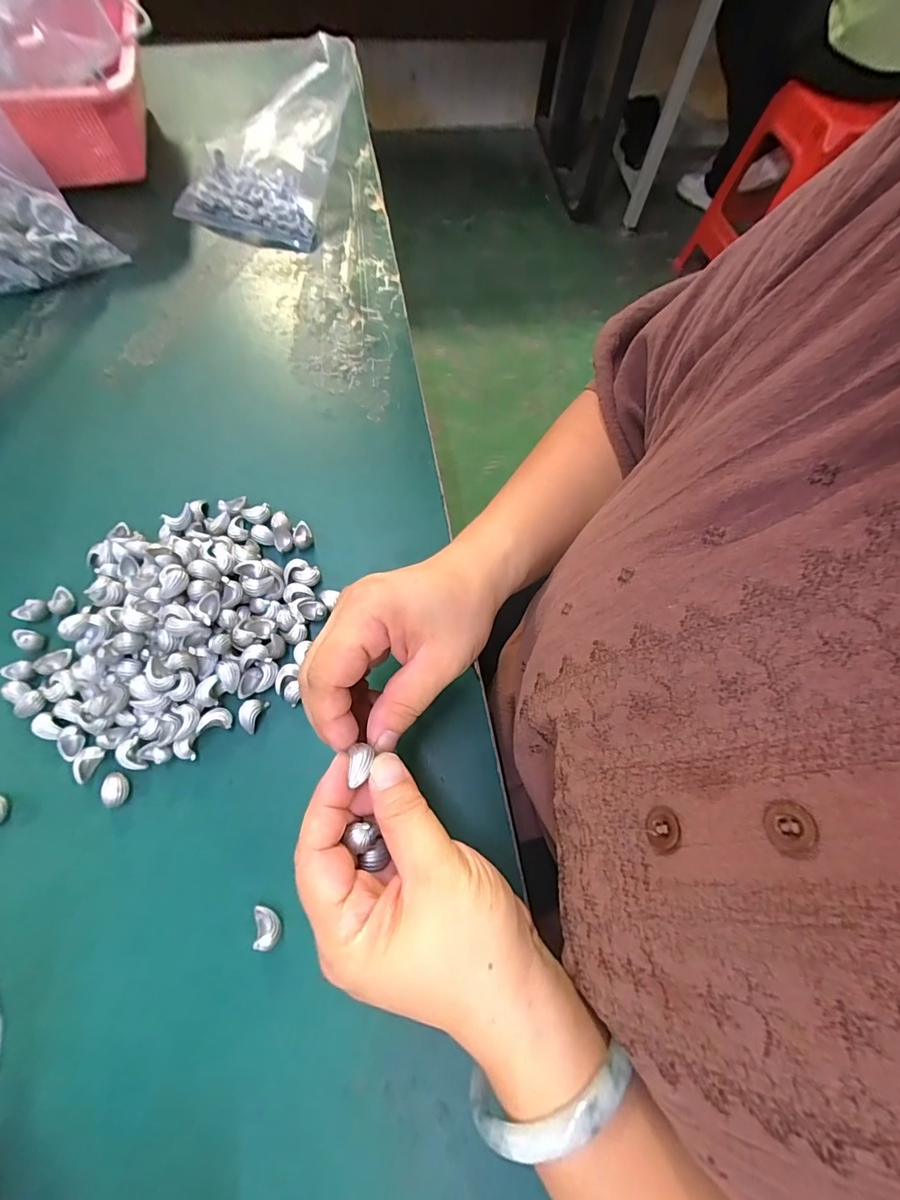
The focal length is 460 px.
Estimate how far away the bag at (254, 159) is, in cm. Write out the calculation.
Edge pixels: (320, 32), (268, 246)
True span ≈ 21.0 cm
Apparent span = √((320 − 268)² + (246 − 32)²) = 220 px
Distance from the camera = focal length × true span / apparent span = 460 × 21.0 / 220 = 43.9 cm
